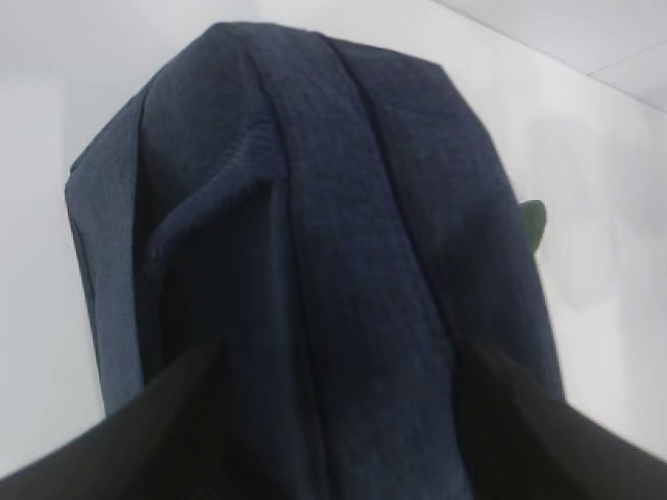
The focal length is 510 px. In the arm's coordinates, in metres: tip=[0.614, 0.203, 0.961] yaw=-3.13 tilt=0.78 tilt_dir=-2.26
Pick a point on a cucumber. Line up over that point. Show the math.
Cucumber: at (534, 221)
Where the gripper would land: (147, 348)
Error right in the picture ≈ 0.318 m
Error up in the picture ≈ 0.109 m
Picture right, in the arm's axes = (cos(yaw), sin(yaw)) = (cos(-3.13), sin(-3.13)) = (-1.000, -0.012)
Picture up, in the arm's axes = (-sin(yaw), cos(yaw)) = (0.012, -1.000)
Move = error right * picture right + error up * picture up = 0.318 * (-1.000, -0.012) + 0.109 * (0.012, -1.000) = (-0.317, -0.113) m
Goal = tip + move = (0.614, 0.203) + (-0.317, -0.113) = (0.297, 0.090) m
Distance to move = sqrt((-0.317)^2 + (-0.113)^2) = 0.337 m
Lined up already (within 0.02 m)? 0.337 >= 0.02, so no
